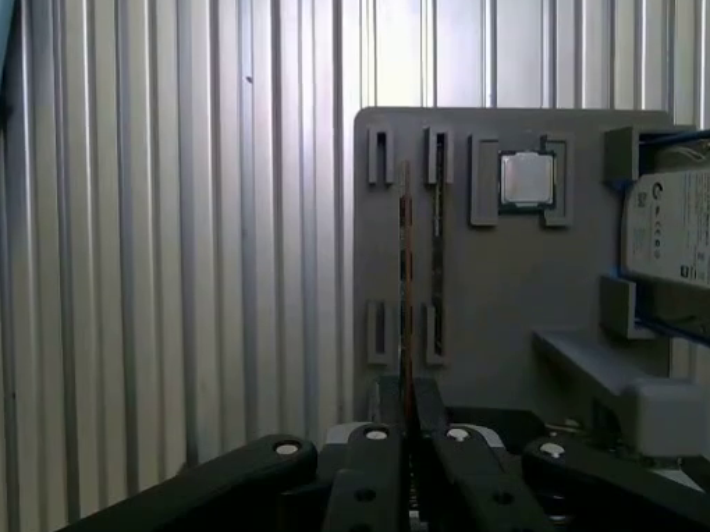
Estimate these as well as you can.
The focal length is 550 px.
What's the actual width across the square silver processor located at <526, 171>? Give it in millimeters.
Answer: 32 millimeters
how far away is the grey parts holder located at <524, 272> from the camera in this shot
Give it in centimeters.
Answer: 34.9 centimeters
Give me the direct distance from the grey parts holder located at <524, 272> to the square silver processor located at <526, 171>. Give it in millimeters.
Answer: 64 millimeters
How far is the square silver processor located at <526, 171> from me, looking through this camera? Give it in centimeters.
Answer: 33.6 centimeters
